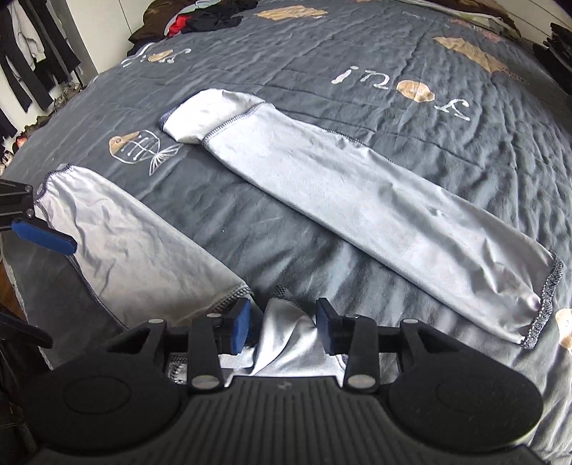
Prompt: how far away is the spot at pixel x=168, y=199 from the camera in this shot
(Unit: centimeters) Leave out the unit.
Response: 23.7

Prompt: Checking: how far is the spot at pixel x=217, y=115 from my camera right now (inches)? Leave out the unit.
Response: 11.4

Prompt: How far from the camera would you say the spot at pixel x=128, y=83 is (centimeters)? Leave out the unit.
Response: 42.2

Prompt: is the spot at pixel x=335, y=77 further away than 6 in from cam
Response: Yes

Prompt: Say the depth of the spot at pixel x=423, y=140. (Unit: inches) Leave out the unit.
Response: 9.8

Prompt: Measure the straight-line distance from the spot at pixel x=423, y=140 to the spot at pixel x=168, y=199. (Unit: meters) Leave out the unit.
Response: 0.274

